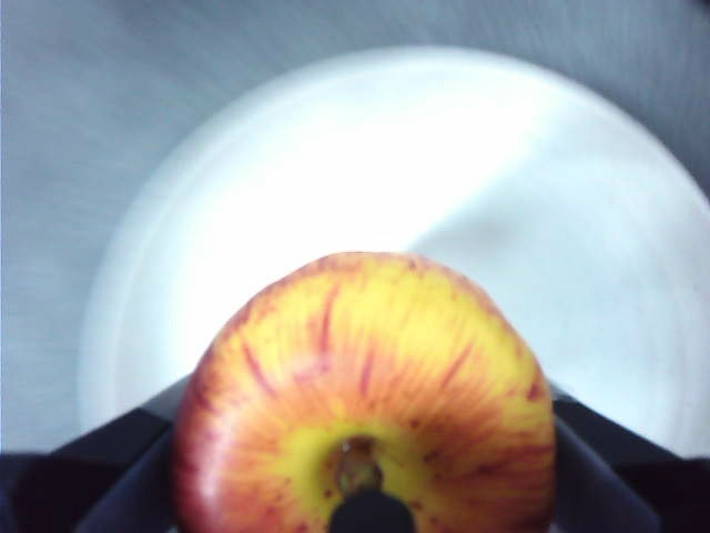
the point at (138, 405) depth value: 10 cm.
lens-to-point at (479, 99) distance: 17 cm.
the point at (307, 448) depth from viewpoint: 9 cm.
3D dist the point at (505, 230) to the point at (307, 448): 11 cm.
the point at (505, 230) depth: 17 cm.
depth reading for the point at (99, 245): 19 cm.
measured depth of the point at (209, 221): 18 cm.
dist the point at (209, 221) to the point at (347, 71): 7 cm.
